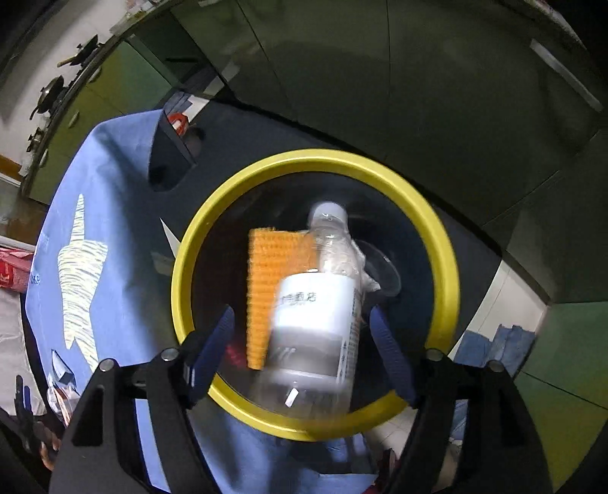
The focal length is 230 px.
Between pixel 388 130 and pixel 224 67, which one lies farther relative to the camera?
pixel 224 67

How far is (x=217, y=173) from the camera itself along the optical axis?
41.80 inches

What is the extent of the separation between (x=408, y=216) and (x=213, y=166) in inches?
44.22

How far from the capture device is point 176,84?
1.224 meters

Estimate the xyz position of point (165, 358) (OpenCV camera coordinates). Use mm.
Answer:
(-49, 40, 68)

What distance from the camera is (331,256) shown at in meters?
0.177

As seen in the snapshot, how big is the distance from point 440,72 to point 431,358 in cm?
49.5

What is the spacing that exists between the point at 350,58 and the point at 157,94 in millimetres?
1698

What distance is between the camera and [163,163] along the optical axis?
39.9 cm

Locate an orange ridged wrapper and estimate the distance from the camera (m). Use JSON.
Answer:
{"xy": [266, 277], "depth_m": 0.198}

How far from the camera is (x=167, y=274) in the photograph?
0.212 meters

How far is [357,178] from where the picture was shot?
0.618ft

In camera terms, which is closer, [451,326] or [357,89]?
[451,326]

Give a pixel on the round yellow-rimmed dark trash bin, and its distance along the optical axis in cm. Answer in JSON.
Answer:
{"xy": [437, 231], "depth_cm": 15.4}

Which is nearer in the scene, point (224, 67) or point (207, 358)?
point (207, 358)

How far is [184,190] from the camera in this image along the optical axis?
1.100m

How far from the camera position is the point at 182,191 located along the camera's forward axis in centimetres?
110.2

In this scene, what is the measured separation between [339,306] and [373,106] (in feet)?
1.996

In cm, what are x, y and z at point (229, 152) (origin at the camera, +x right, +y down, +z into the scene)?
(-36.3, -49.6, 107.4)
